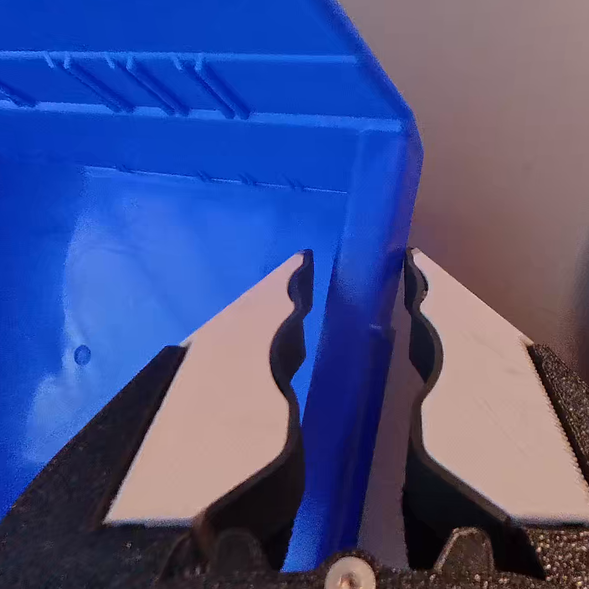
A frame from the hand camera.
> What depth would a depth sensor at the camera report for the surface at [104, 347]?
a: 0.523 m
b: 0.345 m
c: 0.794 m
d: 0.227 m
d
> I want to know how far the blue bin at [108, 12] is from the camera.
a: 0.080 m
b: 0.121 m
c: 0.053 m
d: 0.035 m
b
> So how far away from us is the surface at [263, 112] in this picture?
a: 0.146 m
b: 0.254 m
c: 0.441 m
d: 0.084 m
a
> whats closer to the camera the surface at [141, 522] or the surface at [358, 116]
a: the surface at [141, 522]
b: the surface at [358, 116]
a
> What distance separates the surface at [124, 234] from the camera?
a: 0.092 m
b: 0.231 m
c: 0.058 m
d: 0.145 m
b
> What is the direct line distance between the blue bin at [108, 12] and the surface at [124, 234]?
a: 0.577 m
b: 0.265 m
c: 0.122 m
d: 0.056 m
c
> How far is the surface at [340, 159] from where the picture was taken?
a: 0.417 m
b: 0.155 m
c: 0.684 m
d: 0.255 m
b
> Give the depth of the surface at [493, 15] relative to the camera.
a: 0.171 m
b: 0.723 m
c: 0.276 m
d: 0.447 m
a
